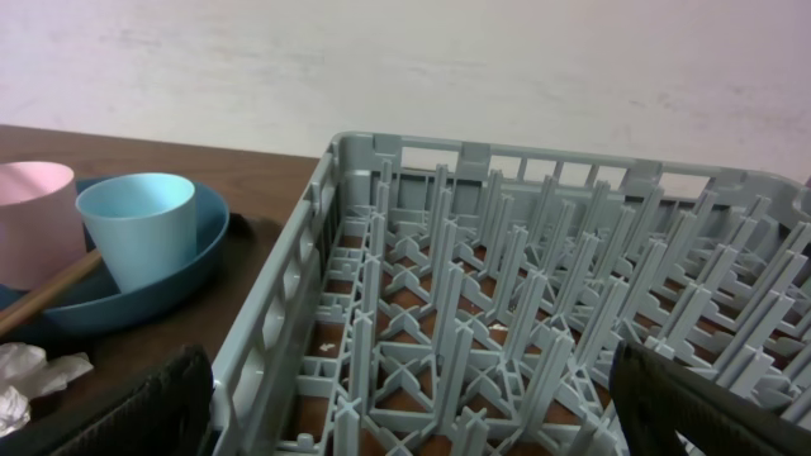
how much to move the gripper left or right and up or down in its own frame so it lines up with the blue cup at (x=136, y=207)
8.3 inches left, 1.9 inches down
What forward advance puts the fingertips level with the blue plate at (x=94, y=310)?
5.6 inches
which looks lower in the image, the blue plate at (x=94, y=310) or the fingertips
the fingertips
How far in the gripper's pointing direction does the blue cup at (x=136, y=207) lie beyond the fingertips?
8.9 inches
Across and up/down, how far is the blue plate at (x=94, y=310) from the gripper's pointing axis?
7.8 inches left, 3.5 inches down
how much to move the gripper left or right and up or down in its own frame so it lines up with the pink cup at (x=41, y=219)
10.1 inches left, 1.8 inches down
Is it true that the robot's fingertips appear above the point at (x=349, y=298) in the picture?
no
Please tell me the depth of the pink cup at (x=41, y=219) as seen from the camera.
11.4 inches
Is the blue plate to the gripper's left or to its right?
left
